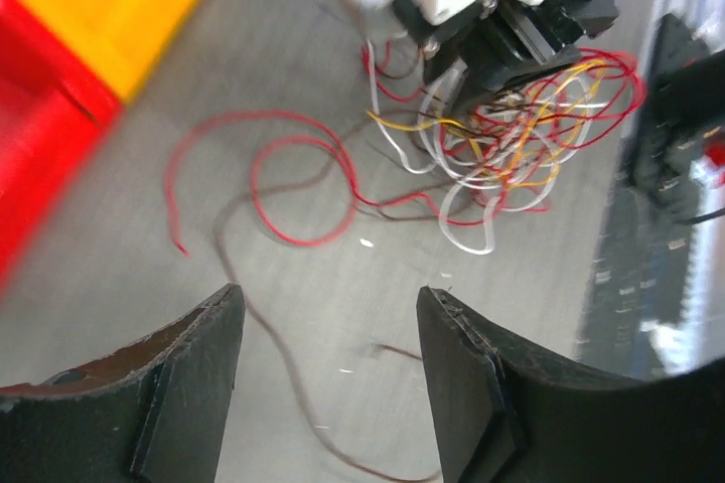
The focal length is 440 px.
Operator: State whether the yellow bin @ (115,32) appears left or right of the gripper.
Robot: Left
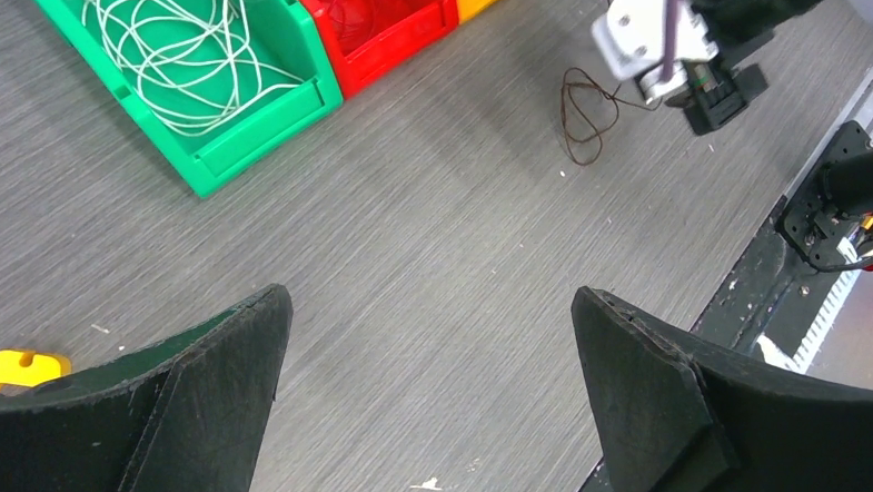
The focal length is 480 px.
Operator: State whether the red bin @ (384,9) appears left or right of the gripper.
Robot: Left
